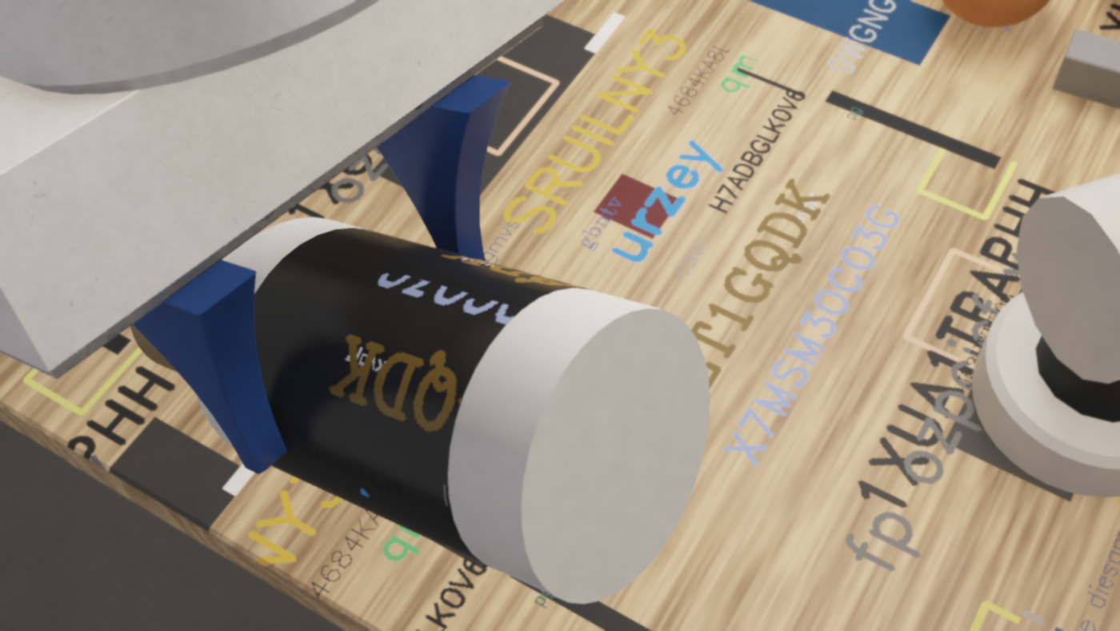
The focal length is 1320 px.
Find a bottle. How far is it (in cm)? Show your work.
Pixel: (478, 402)
Endpoints: (414, 532), (489, 262)
Span in the image = √((489 - 414)² + (532 - 262)²) = 280 px
Actual span ≈ 4.6 cm
Distance from the camera = focal length · actual span / span in the image = 1320 · 4.6 / 280 = 21.7 cm
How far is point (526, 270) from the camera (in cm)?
69.3
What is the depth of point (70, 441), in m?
0.641
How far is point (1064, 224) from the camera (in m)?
0.530
